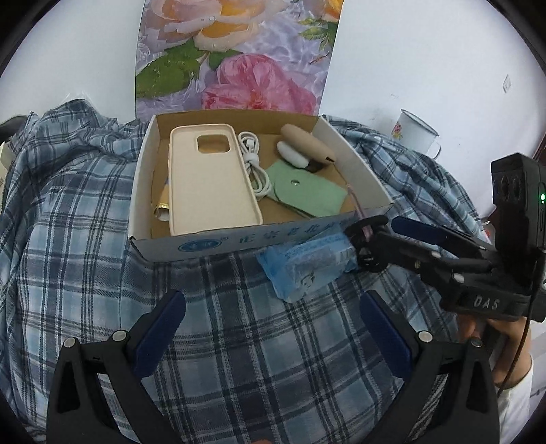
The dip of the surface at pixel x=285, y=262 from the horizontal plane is 33°.
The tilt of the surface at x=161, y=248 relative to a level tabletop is 87°.
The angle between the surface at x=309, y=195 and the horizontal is 1°.
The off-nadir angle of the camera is 40°.
